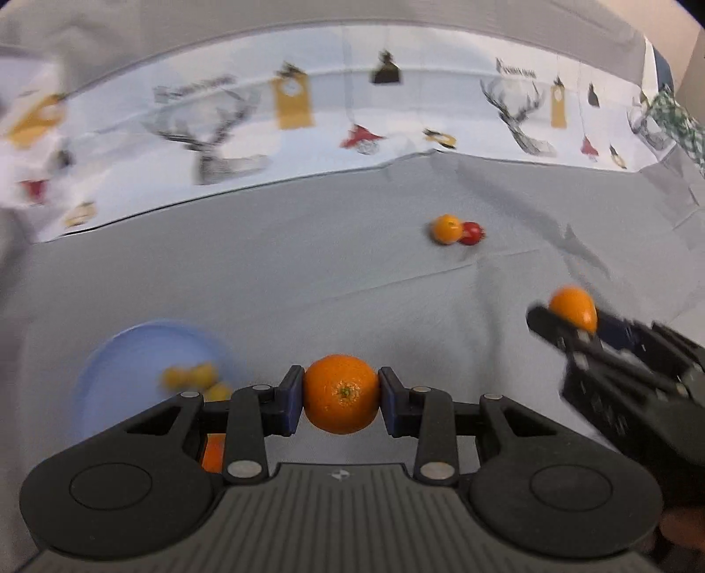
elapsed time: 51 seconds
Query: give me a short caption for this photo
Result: a black gripper holds an orange fruit over a grey cloth.
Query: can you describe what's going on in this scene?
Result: a black gripper is holding a small round orange fruit above a surface covered in grey cloth. there's a light blue dish with some yellow items on the left, and another black gripper with an orange thing on the right. a white strip of fabric with a festive print runs across the back.
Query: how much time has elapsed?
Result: 51 seconds have elapsed.
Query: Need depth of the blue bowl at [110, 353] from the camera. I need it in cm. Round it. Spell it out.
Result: Twenty-seven centimetres
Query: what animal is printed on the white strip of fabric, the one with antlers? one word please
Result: deer
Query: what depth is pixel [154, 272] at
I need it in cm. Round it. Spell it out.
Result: Thirty-four centimetres
